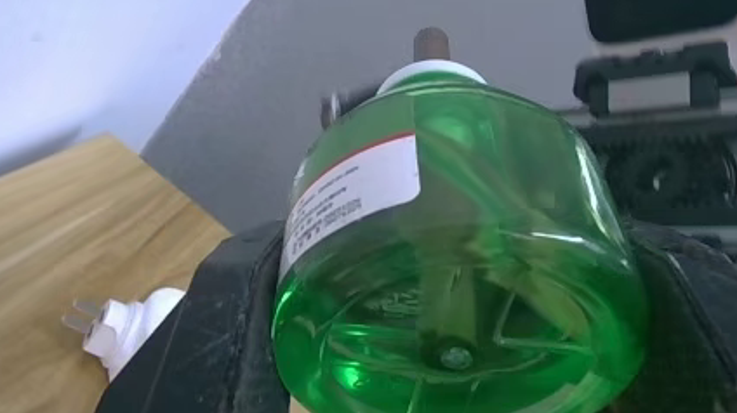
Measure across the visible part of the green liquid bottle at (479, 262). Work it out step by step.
Physical size ~ 4.1 cm
Endpoints: (285, 235), (640, 285)
Size in the image = sqrt((640 - 285)**2 + (285 - 235)**2) = 359 px
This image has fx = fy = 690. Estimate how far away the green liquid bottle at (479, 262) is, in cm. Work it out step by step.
Distance from the camera = focal length * physical size / size in the image = 690 * 4.1 / 359 = 7.9 cm
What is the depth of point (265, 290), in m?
0.081
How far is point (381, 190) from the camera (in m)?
0.078
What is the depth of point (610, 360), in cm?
8.0
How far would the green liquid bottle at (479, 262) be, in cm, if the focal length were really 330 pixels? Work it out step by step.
Distance from the camera = focal length * physical size / size in the image = 330 * 4.1 / 359 = 3.8 cm
